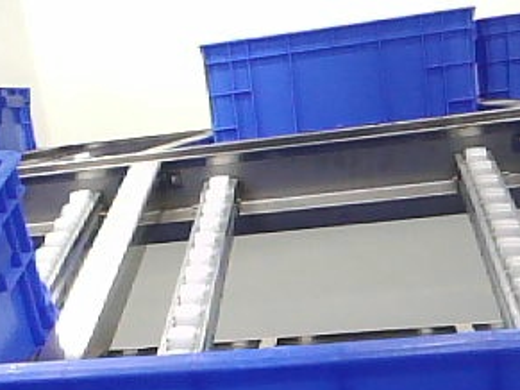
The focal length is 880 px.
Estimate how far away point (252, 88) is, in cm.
145.8
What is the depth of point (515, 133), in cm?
104.4
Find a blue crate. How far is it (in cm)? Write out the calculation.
Location: (406, 68)
Endpoints: (210, 95), (474, 59)
Apparent span = √((474 - 210)² + (95 - 59)²) = 266 px
Physical span ≈ 42.4 cm
Distance = focal length · physical span / apparent span = 880 · 42.4 / 266 = 140.3 cm
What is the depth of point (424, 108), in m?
1.424
